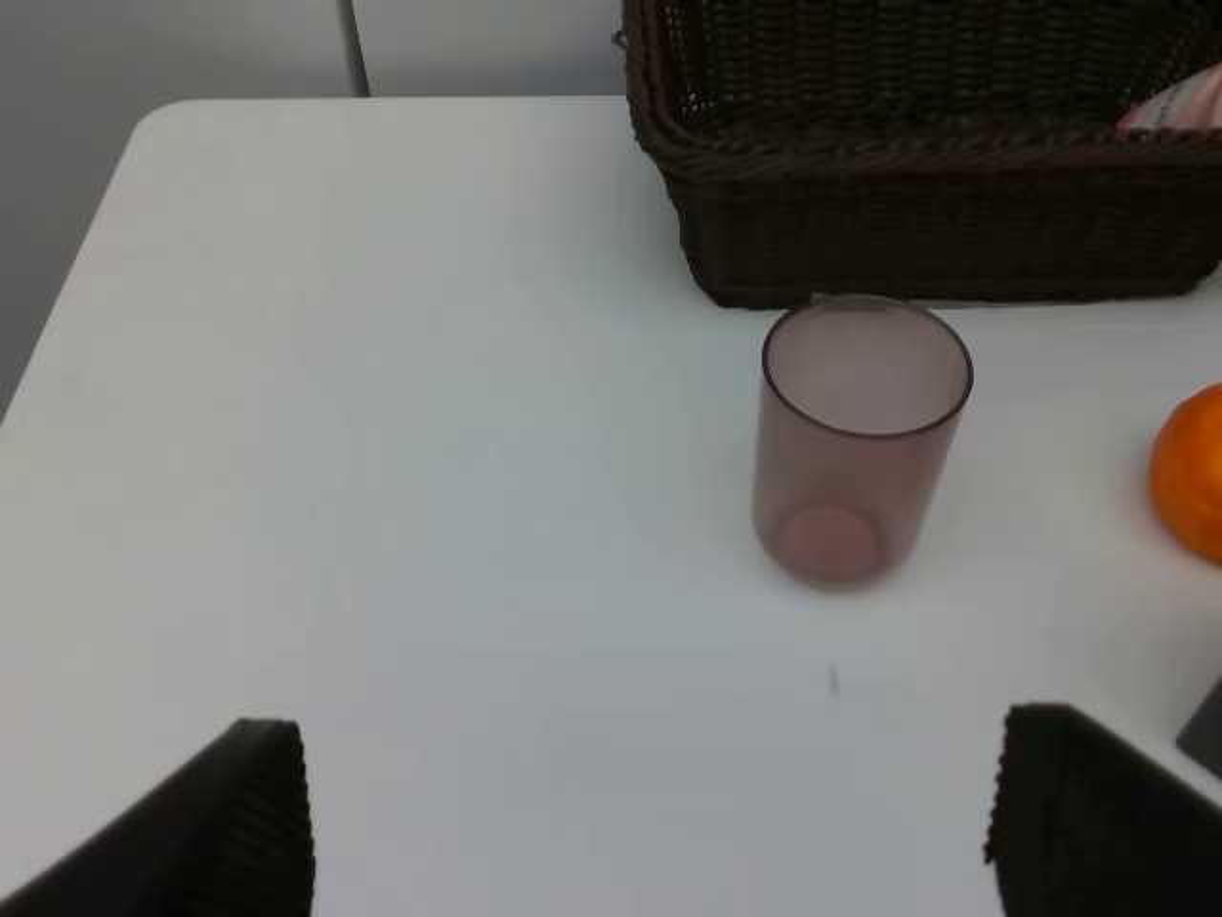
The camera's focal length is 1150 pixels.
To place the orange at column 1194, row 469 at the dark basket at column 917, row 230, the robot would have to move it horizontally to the left in the image.
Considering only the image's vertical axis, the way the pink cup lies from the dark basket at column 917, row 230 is down.
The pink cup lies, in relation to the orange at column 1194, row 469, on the left side of it in the image.
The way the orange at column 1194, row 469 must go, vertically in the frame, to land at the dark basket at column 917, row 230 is up.
